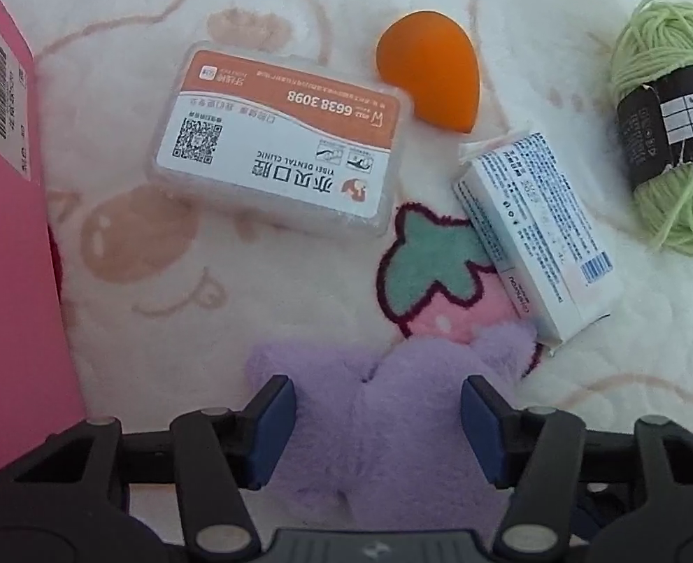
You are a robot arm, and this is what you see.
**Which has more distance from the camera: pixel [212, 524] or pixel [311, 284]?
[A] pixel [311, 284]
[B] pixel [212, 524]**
[A]

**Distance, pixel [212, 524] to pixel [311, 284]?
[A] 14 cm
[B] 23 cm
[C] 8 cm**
[A]

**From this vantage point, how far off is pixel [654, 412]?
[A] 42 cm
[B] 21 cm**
[B]

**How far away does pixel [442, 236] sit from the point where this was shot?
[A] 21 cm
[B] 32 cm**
[A]

